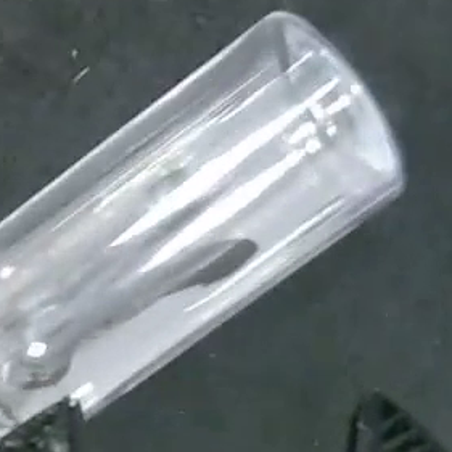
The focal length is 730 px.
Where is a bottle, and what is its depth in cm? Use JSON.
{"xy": [266, 155], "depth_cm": 12.9}
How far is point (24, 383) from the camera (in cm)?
13.5
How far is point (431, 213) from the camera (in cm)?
17.0
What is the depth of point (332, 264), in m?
0.172
